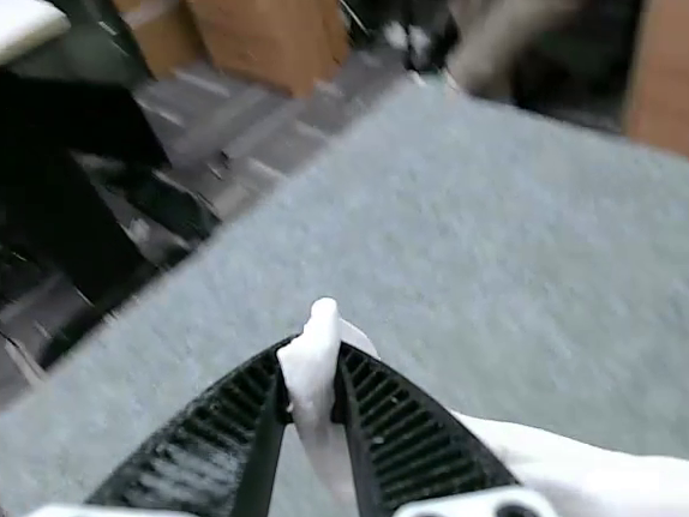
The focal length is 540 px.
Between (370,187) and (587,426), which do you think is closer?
(587,426)

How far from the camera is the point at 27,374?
1422mm

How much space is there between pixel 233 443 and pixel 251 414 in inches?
0.40

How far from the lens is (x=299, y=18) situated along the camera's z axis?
1.79 meters

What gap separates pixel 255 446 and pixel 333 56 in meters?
2.02

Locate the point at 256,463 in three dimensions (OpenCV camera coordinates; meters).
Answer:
(-0.016, 0.036, 0.097)

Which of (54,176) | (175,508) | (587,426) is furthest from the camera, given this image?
(54,176)

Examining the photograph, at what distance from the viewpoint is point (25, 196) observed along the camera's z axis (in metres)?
1.18

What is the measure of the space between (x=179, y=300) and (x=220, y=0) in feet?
5.30

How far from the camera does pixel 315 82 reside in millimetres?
1961

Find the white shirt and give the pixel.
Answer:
(568, 455)

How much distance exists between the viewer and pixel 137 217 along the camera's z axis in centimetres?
171.3

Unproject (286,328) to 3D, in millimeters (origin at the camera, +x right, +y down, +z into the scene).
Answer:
(-52, 62, 488)

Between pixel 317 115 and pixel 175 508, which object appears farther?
pixel 317 115

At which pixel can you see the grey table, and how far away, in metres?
(508, 214), 0.493 metres

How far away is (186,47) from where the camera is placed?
7.403ft

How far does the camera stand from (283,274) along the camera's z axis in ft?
1.74

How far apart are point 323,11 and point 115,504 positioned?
197.1cm

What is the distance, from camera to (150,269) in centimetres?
148.8
